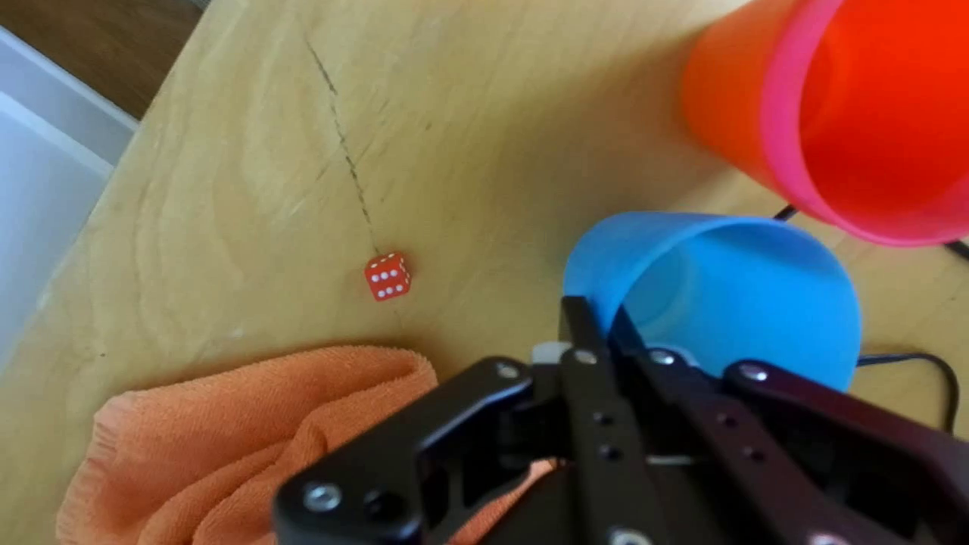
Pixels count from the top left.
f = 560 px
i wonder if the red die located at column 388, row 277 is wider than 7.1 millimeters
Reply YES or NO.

YES

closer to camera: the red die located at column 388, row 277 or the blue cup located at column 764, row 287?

Going with the blue cup.

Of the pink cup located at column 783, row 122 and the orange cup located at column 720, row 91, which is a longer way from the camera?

The orange cup is deeper.

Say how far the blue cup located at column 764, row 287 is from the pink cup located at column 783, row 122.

roughly 0.066 meters

